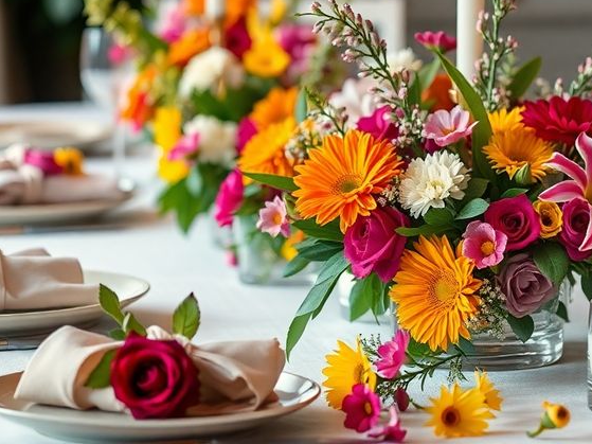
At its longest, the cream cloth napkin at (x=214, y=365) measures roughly 0.18 meters.
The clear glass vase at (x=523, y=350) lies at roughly 1.80 meters from the camera.
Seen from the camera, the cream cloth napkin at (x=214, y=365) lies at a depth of 1.56 meters.
